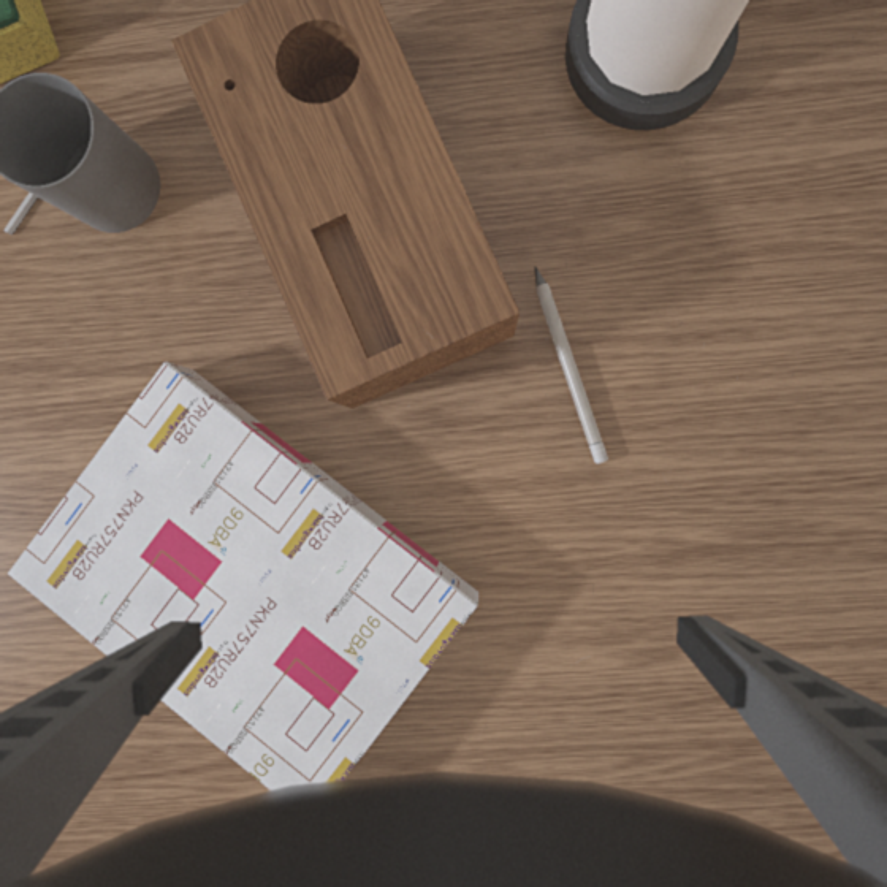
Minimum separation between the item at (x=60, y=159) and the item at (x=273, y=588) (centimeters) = 9
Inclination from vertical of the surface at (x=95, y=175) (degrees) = 1
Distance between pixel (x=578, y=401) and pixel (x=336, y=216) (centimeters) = 16
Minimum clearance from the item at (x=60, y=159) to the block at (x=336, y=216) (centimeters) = 5
